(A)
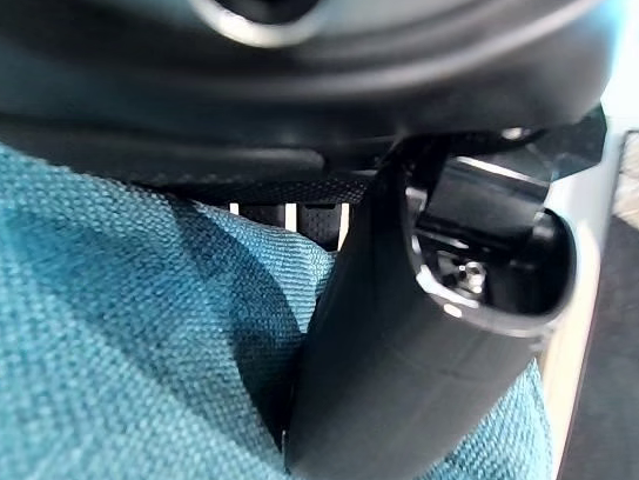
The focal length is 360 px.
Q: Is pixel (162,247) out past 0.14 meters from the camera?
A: no
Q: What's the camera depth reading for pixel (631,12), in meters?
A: 0.049 meters
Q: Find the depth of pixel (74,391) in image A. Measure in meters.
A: 0.059 meters
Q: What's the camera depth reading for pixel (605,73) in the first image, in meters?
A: 0.056 meters
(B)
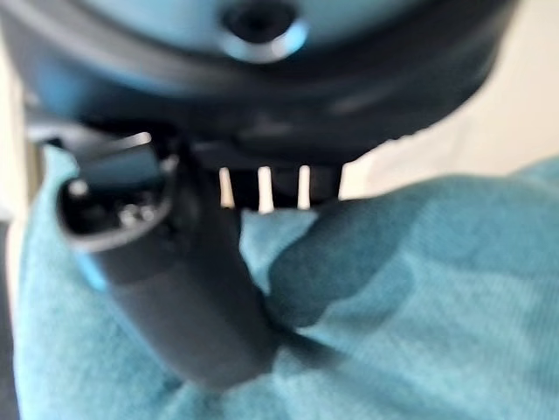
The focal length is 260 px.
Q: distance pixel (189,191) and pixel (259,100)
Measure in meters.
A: 0.029 meters
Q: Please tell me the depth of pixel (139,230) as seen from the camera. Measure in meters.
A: 0.060 meters
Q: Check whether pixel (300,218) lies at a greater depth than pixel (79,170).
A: yes
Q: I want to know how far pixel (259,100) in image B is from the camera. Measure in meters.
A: 0.055 meters
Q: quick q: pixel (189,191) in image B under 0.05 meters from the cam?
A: no
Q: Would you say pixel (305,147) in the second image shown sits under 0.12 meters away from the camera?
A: yes
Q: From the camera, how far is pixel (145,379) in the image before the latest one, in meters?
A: 0.065 meters
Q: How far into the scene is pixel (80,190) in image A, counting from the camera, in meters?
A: 0.072 meters
